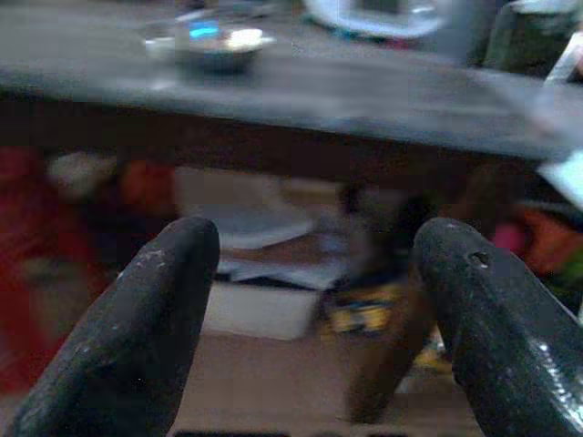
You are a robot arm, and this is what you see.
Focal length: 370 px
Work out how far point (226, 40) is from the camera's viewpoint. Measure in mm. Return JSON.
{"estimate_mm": 412}
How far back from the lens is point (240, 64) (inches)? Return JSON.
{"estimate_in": 15.7}
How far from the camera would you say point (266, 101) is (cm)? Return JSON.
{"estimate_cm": 35.6}
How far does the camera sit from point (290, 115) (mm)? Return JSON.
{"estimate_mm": 363}
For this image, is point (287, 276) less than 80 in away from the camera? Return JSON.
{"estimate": true}
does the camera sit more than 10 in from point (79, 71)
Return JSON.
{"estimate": true}
